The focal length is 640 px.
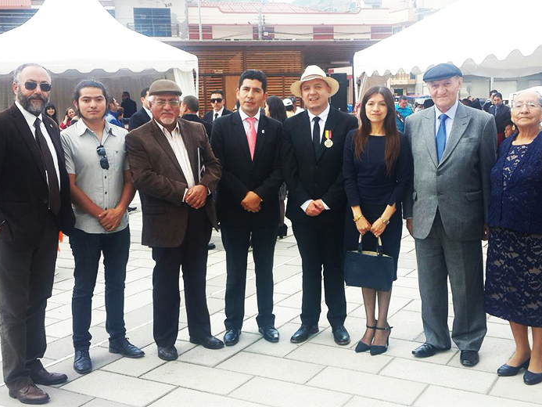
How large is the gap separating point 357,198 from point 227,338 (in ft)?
4.28

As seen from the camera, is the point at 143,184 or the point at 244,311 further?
the point at 244,311

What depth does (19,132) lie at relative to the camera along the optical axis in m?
3.47

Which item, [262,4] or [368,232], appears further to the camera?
[262,4]

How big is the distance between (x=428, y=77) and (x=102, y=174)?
207 cm

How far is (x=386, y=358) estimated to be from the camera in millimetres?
3985

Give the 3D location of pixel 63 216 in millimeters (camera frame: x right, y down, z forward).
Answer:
(-1187, 74, 3736)

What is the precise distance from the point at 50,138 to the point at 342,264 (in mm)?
2009

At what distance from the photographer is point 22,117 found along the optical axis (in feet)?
11.5

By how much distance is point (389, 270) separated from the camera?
389 cm

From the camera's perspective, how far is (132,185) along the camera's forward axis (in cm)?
407

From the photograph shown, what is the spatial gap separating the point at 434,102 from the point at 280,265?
123 inches

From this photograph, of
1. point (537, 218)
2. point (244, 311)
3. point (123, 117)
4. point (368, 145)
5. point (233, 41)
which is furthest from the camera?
point (233, 41)

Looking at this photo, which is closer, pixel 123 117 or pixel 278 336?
pixel 278 336

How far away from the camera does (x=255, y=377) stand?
3751 mm

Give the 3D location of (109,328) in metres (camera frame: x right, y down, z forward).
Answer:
(-1.04, 0.81, 4.20)

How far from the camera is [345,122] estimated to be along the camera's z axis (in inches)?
167

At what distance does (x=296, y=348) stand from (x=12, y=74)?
355 inches

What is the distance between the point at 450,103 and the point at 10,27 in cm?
3396

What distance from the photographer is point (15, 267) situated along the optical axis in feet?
11.4

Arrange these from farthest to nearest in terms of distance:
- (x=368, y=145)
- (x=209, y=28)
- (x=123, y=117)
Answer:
(x=209, y=28) > (x=123, y=117) > (x=368, y=145)

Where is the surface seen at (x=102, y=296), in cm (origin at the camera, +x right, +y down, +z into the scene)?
(-145, 80, 561)

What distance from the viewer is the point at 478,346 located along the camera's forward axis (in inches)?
151
